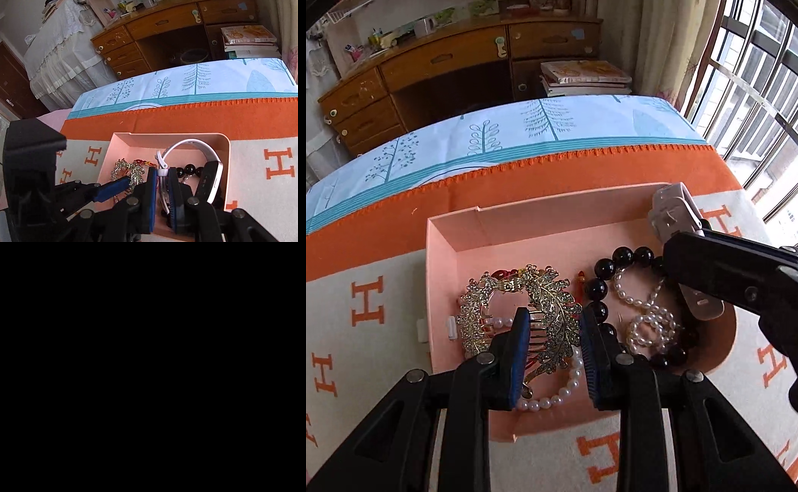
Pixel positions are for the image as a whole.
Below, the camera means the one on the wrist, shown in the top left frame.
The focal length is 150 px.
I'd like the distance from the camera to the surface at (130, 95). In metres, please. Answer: Roughly 0.38 m.
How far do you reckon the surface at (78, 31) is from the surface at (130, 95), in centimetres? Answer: Roughly 112 cm.
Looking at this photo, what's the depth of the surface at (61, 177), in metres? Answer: Roughly 0.33 m.
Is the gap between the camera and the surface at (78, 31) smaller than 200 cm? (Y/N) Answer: Y.
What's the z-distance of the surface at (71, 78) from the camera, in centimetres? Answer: Roughly 128 cm.
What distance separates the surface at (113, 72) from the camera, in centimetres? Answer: Roughly 140 cm.
